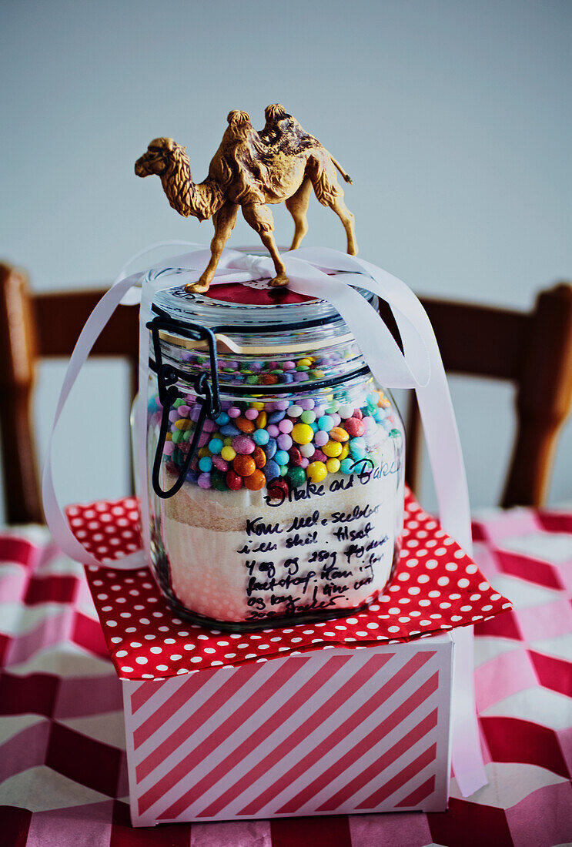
- Determine the physical width of the golden camel figurine @ [252, 183]. (in m)
- 0.092 m
- How much is the width of the clip-top glass jar @ [267, 457] (m)?
- 0.111 m
- Find the depth of the metal clasp on jar @ [174, 393]. (in m)
- 0.518 m
- Give me the range from the camera to the red polka dot napkin @ [195, 647]. (in m)
- 0.529 m
